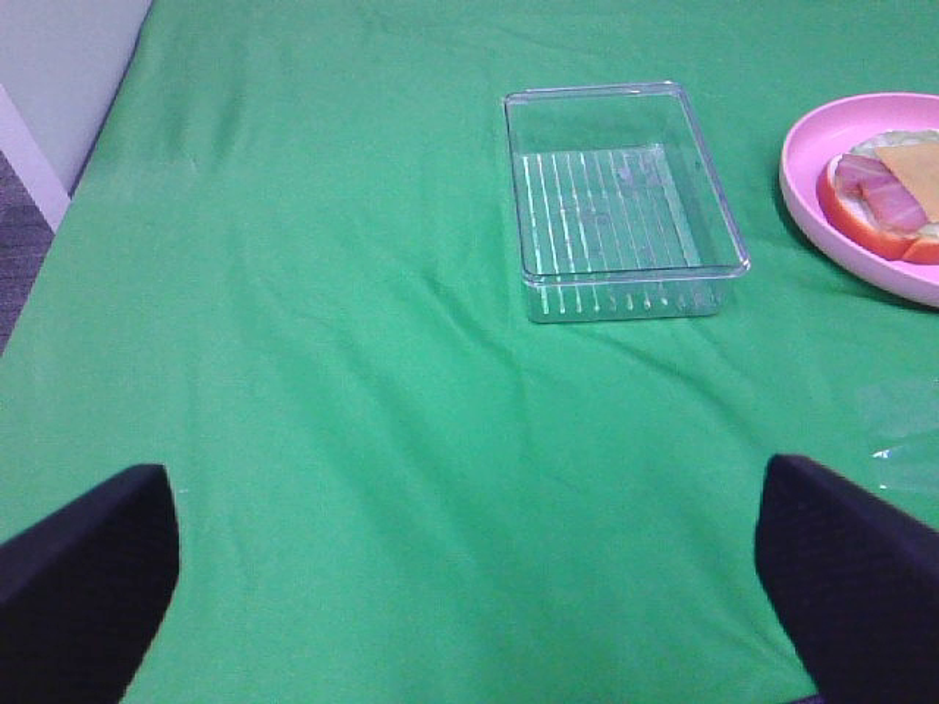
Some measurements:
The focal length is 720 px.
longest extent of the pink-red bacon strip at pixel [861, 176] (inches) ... 2.9
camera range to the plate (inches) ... 21.7
